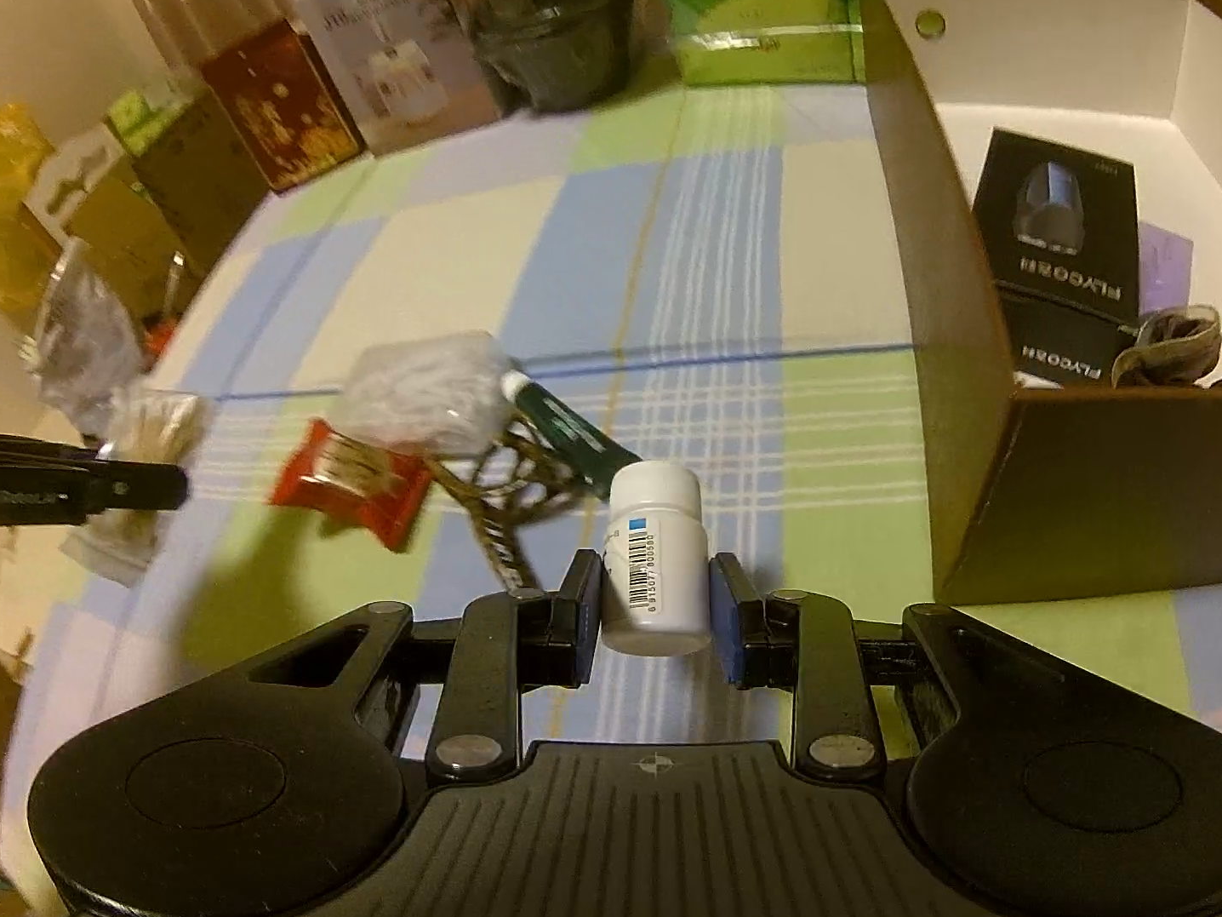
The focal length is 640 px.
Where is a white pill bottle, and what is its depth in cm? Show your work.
Position in the image: (657, 558)
Edges: (602, 559), (709, 558)
Apparent span = sqrt((709 - 602)**2 + (559 - 558)**2) = 107 px
Physical span ~ 2.3 cm
Depth = focal length * physical span / apparent span = 640 * 2.3 / 107 = 13.8 cm
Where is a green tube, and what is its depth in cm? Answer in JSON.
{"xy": [563, 426], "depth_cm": 26.8}
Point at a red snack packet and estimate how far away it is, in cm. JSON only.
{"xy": [351, 478], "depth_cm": 25.6}
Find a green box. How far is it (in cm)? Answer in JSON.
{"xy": [759, 31], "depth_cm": 38.7}
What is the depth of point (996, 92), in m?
0.343
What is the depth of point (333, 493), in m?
0.253
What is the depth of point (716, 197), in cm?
35.4
